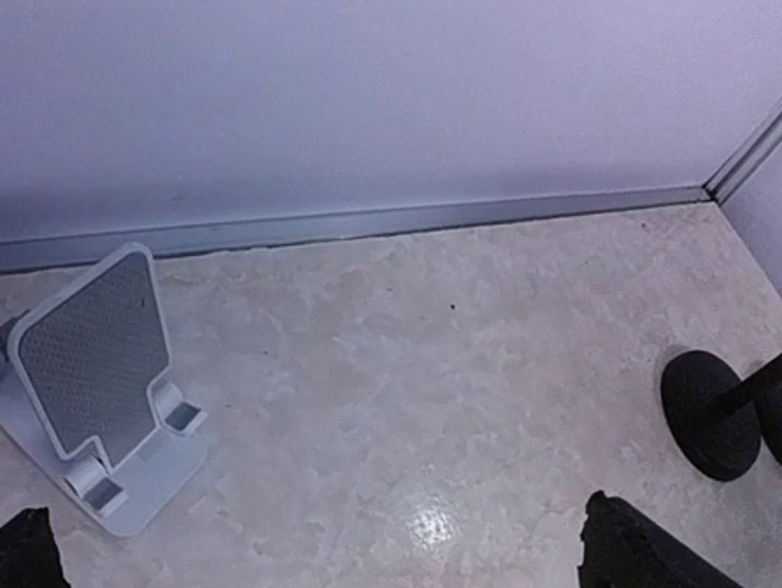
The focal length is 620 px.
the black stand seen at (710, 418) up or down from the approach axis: down
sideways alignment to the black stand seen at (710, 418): 30.0 centimetres right
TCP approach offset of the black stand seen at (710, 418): 22.6 centimetres
